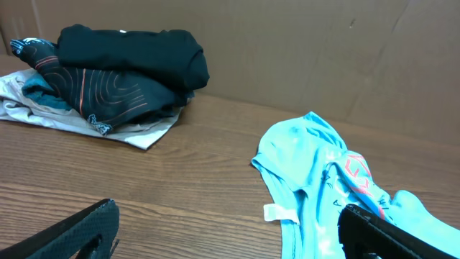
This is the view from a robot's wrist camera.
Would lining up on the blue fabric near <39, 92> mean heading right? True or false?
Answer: False.
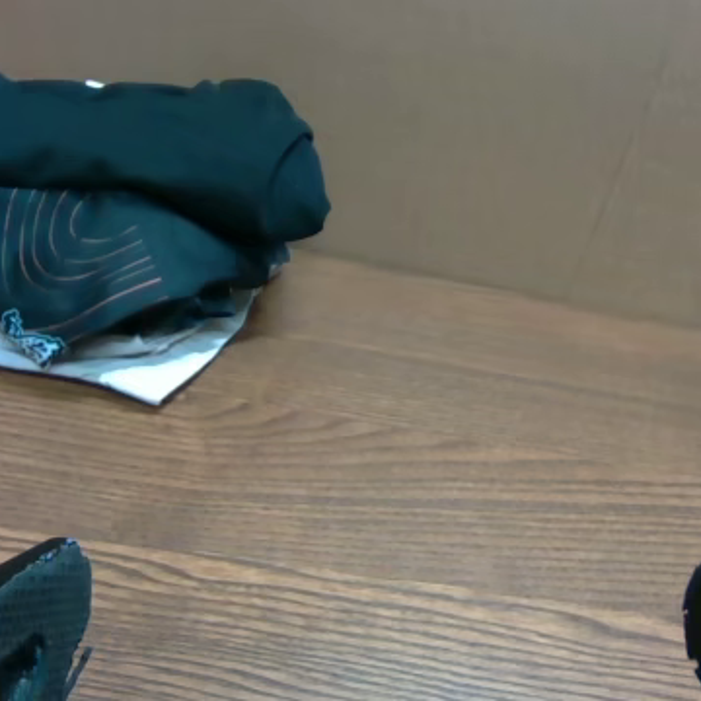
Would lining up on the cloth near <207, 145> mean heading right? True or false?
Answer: False.
